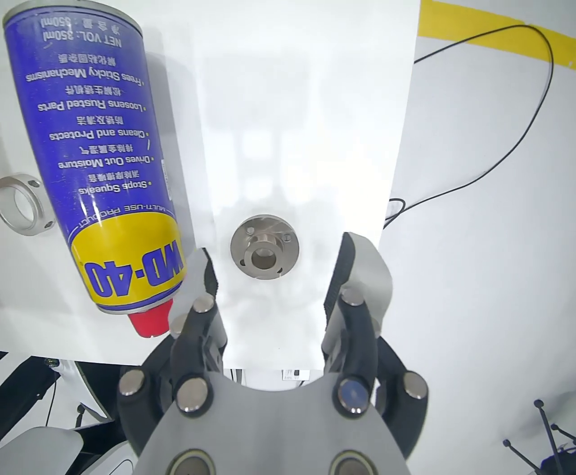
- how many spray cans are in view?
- just one
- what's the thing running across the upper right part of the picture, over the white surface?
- It's a thin black cable that loops round.
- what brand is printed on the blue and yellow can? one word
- WD-40
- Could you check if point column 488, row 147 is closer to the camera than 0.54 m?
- no
